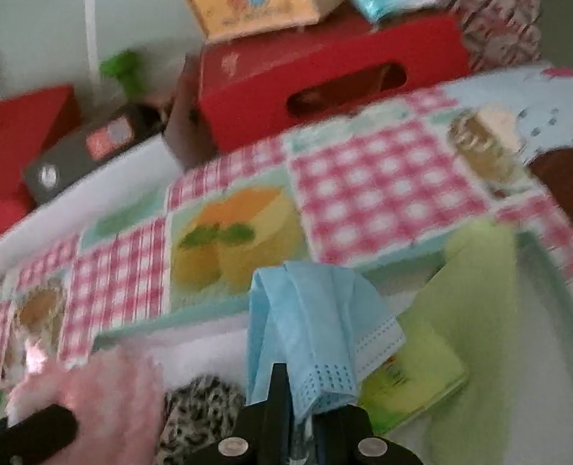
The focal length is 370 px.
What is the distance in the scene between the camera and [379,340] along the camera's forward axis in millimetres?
124

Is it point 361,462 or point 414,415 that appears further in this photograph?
point 414,415

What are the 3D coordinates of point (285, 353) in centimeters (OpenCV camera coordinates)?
(0.0, 3.7, 10.9)

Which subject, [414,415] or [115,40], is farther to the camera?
[115,40]

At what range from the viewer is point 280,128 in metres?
0.429

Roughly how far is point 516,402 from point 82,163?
18.66 inches

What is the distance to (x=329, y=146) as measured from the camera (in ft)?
1.061

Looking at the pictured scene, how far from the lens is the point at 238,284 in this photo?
0.260 meters

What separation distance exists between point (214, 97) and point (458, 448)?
0.409 metres

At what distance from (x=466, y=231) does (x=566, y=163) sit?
0.134m

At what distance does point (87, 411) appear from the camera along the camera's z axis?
0.135 m

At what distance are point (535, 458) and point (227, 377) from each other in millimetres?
179

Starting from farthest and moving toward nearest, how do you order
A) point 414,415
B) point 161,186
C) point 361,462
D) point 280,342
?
1. point 161,186
2. point 414,415
3. point 280,342
4. point 361,462

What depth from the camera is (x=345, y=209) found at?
0.270 meters

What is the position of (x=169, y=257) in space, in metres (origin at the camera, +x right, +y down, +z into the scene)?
(-0.099, 0.020, 0.305)

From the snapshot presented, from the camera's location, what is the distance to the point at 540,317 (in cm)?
16.7

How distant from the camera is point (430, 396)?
0.474ft

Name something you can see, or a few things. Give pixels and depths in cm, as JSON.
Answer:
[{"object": "green packet", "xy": [412, 376], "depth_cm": 15.2}, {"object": "light green cloth", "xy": [478, 285], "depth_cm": 16.7}, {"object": "light blue face mask", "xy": [314, 328], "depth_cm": 10.9}]
